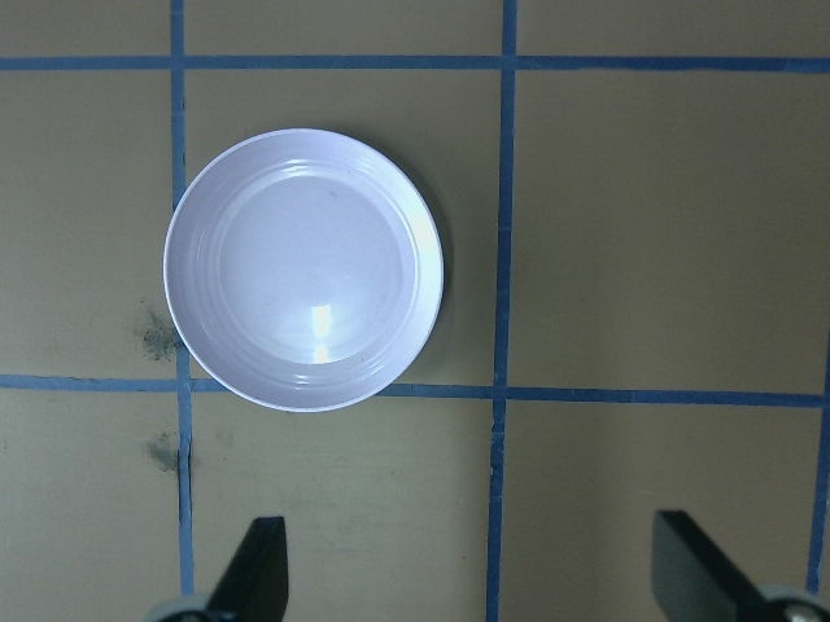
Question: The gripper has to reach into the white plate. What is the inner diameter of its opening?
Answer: 190 millimeters

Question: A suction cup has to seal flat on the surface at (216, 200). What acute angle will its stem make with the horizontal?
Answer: 53°

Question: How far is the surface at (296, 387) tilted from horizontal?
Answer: 41°

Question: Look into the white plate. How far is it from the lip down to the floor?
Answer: 21 millimeters

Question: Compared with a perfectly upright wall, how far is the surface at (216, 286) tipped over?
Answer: 68°

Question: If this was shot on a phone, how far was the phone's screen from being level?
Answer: 7°

